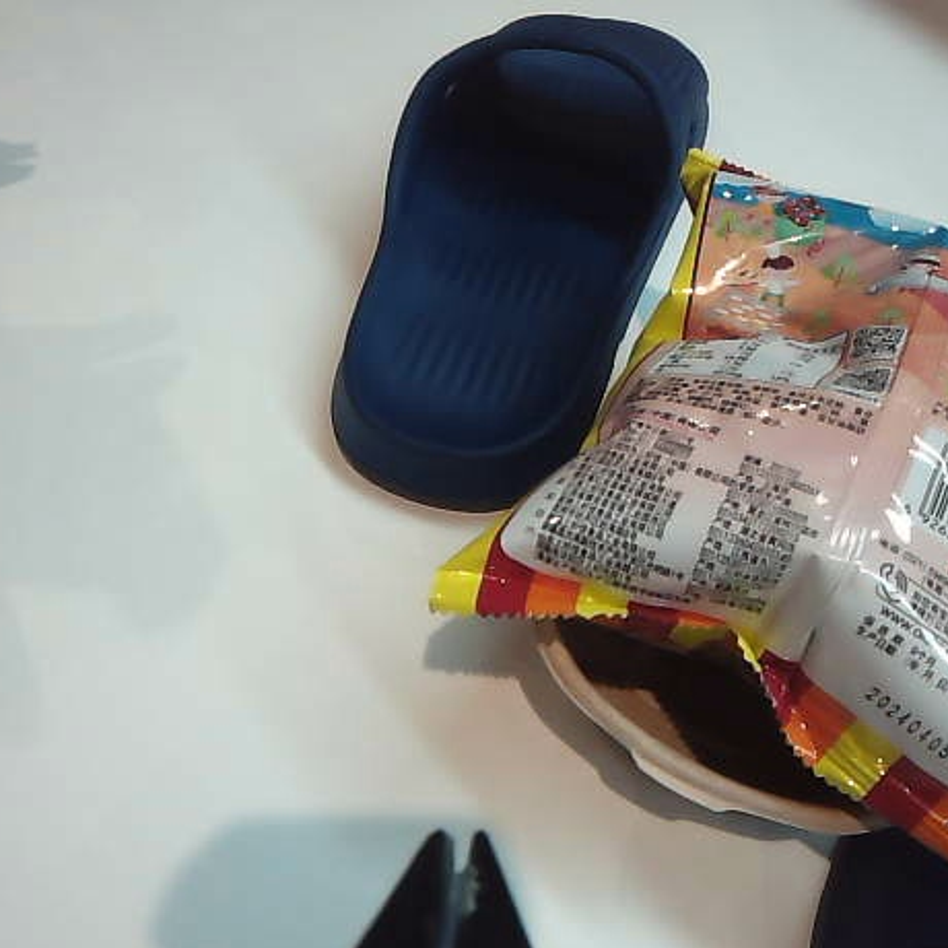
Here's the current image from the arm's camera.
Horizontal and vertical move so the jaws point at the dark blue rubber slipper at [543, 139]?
Right 0.3 cm, up 0.4 cm

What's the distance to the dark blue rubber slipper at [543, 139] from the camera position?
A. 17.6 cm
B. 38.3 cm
B

